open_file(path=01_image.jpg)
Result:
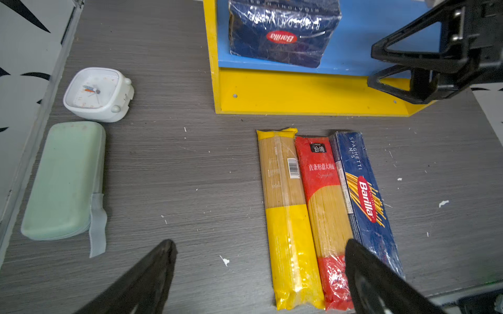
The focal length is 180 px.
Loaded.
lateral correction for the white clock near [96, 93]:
Left.
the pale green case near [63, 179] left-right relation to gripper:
Left.
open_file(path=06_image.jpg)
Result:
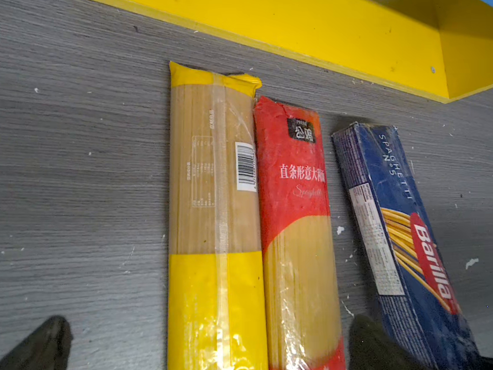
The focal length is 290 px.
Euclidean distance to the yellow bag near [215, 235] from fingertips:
129 millimetres.
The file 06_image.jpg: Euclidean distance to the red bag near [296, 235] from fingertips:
174 millimetres.
